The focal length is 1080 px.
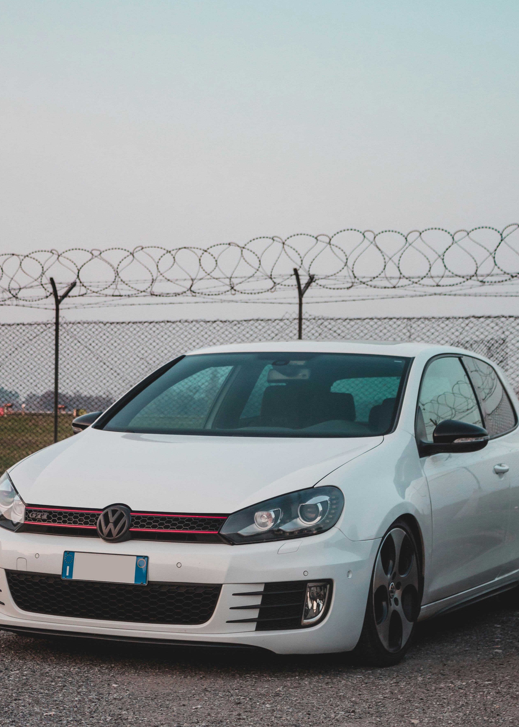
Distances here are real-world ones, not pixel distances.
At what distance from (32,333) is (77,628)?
679 centimetres

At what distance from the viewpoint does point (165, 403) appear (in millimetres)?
6019

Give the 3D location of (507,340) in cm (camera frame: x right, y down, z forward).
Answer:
(220, -20, 960)

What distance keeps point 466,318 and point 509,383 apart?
266 centimetres

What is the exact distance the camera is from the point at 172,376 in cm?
631

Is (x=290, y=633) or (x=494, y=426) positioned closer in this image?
(x=290, y=633)

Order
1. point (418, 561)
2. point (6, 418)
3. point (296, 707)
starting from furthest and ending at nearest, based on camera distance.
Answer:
point (6, 418)
point (418, 561)
point (296, 707)

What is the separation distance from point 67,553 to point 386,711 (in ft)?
4.93

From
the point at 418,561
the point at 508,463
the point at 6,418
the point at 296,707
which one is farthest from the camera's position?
the point at 6,418

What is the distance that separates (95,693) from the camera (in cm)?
435

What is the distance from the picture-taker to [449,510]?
5.47 metres

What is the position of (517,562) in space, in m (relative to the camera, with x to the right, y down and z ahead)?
(1.55, 1.19, 6.45)

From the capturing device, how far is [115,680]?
4.56 m

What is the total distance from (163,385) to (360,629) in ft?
6.85

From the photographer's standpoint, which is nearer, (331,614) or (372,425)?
(331,614)

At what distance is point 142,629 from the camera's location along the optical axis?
4606mm

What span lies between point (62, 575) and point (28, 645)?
0.77 m

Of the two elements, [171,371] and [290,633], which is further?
[171,371]

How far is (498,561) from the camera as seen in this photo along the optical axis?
20.1 feet

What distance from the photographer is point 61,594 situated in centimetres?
471

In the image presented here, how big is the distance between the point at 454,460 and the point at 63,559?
7.05ft

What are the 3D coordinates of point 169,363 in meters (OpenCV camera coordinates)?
(-0.54, 0.00, 6.46)

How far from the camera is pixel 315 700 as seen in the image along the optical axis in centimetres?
433
